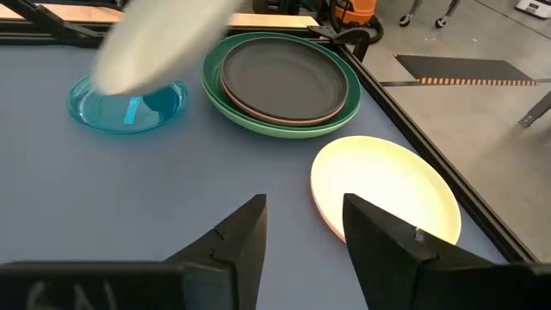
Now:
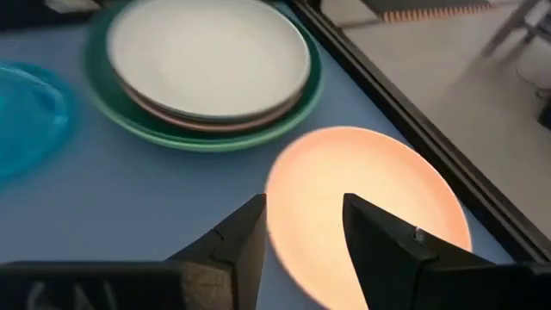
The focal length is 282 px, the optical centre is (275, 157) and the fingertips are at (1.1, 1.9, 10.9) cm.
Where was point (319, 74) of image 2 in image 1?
[357, 101]
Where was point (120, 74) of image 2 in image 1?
[223, 79]
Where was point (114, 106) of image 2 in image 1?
[216, 96]
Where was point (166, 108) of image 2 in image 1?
[248, 101]
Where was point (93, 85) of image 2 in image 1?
[205, 82]
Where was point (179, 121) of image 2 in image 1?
[254, 111]
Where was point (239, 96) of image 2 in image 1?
[295, 106]
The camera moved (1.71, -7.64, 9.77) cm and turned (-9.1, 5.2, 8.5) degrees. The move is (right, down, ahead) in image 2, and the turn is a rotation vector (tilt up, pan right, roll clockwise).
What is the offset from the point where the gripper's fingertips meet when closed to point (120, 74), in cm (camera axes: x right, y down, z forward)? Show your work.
Same point in image 1: (223, 79)
Lens distortion: small
Without the rotation = (223, 79) rotated by (9.1, -5.2, -8.5) degrees = (177, 37)
Disparity in x = 177 − 120 = 57 px
Pixels from centre = 177 − 275 = -98 px
Depth = (focal length × move right − pixels from centre × move ahead) / disparity = (282 × 1.71 − (-98) × 9.77) / 57 = (482.22 − (-957.46)) / 57 = 1439.68 / 57 = 25.3 cm
Right of the camera ≈ -14.1 cm
Down from the camera ≈ -7.5 cm
Offset = (right, down, depth) − fingertips = (-14.1, -7.5, 25.3) − (1.1, 1.9, 10.9) = (-15.2, -9.4, 14.4) cm
If I closed now, would that point be between the fingertips? no
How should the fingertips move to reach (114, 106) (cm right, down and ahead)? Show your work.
Same point in image 1: (216, 96)
Lens distortion: small
Without the rotation = (216, 96) rotated by (9.1, -5.2, -8.5) degrees = (173, 57)
Disparity in x = 173 − 114 = 59 px
Pixels from centre = 173 − 275 = -102 px
Depth = (focal length × move right − pixels from centre × move ahead) / disparity = (282 × 1.71 − (-102) × 9.77) / 59 = (482.22 − (-996.54)) / 59 = 1478.76 / 59 = 25.1 cm
Right of the camera = (x − centre x) × depth / focal length = (114 − 275) × 25.1 / 282 = -14.3 cm
Down from the camera = (y − centre y) × depth / focal length = (106 − 157) × 25.1 / 282 = -4.5 cm
Offset = (right, down, depth) − fingertips = (-14.3, -4.5, 25.1) − (1.1, 1.9, 10.9) = (-15.4, -6.4, 14.2) cm
If I closed now, would that point be between the fingertips? no
